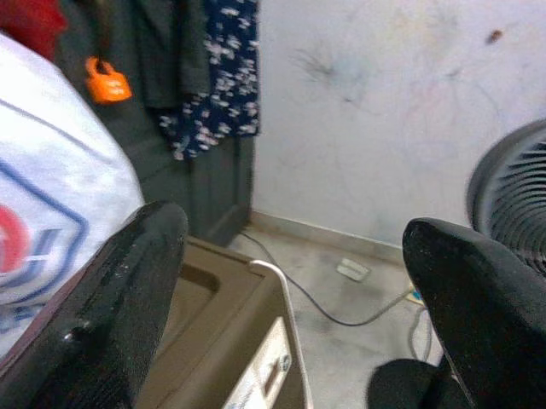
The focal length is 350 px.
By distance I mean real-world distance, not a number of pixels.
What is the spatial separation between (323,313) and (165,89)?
80.4 centimetres

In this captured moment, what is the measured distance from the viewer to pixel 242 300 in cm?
26.5

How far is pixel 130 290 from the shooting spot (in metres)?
0.064

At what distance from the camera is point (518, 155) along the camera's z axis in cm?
48.5

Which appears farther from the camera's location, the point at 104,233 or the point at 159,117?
the point at 159,117

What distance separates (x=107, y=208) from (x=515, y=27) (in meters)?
1.168

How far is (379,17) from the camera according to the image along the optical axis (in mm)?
1062

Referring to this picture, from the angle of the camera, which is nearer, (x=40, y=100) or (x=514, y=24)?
(x=40, y=100)

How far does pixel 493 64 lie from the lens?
39.86 inches

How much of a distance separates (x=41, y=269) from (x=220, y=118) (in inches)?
34.16

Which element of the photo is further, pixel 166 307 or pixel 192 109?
pixel 192 109

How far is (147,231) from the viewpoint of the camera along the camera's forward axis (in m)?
0.076

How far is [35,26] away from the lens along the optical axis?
0.288 meters

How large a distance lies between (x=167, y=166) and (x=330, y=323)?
67.5 cm

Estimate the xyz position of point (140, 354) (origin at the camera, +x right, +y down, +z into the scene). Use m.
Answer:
(-0.028, 0.031, 0.072)

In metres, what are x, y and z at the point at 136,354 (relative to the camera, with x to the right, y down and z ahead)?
(-0.028, 0.030, 0.070)

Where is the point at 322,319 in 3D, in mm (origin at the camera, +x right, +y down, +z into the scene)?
(152, 360, 1094)

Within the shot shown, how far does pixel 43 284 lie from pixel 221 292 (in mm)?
119

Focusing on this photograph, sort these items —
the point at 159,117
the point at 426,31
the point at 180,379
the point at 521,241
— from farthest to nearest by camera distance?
the point at 426,31, the point at 159,117, the point at 521,241, the point at 180,379

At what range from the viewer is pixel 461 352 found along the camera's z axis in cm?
7.4

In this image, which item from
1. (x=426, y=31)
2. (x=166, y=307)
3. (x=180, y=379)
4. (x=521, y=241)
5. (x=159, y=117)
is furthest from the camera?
(x=426, y=31)

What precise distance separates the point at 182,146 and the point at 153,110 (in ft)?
0.353

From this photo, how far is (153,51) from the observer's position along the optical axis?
0.711 metres
